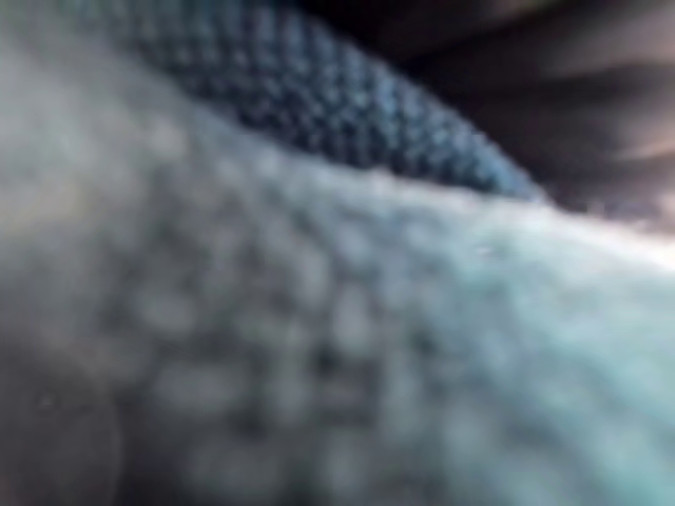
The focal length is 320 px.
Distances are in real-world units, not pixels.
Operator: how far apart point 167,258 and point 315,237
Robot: About 1.0 in.
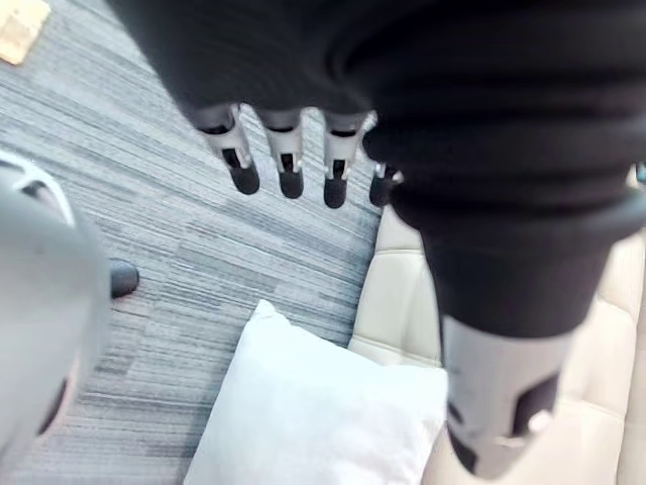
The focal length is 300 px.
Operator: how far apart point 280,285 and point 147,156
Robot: About 12.8 in.
